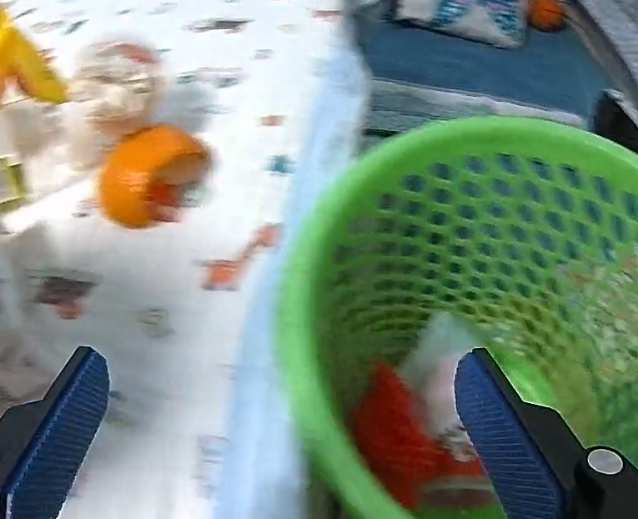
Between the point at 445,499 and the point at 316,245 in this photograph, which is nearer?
the point at 316,245

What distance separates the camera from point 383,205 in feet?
0.97

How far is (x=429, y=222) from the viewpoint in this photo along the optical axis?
33.9cm

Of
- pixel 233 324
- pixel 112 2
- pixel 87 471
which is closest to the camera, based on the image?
pixel 87 471

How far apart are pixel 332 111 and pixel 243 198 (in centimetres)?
9.5

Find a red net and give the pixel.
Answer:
(394, 430)

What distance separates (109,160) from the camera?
0.876 ft

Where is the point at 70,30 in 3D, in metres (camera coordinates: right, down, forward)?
(-0.242, -0.222, 0.424)

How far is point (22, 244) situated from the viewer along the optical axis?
256 mm

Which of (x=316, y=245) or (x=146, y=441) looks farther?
(x=316, y=245)

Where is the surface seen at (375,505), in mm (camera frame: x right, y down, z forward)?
(22, 91, 175)

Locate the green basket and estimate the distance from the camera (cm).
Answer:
[528,339], 42.3 cm

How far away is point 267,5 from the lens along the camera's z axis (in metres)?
0.43

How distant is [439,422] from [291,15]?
0.35 metres

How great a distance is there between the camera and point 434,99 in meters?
0.84

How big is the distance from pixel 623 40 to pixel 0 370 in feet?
3.41

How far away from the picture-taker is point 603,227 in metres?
0.31

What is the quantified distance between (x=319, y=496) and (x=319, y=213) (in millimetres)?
136

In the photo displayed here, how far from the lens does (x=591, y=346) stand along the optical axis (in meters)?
0.36
